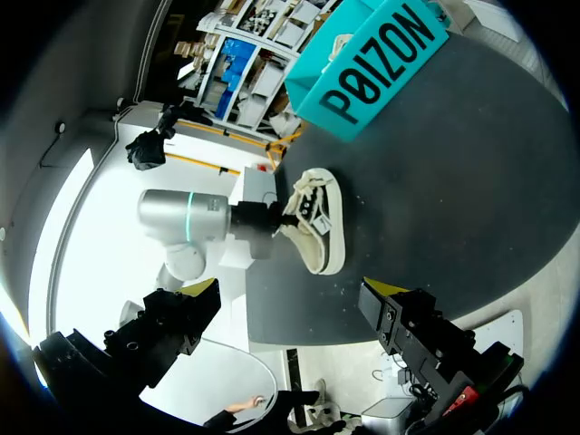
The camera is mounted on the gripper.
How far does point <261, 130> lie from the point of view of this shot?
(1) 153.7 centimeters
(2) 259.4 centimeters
2
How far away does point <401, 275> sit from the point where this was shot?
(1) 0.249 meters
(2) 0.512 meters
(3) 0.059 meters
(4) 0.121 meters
1
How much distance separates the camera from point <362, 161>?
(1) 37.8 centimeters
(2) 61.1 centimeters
1
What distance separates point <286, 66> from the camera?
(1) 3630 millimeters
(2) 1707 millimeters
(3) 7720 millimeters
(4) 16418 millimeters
2
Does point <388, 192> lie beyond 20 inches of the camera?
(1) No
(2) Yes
1
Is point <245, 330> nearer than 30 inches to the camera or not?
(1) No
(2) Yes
1
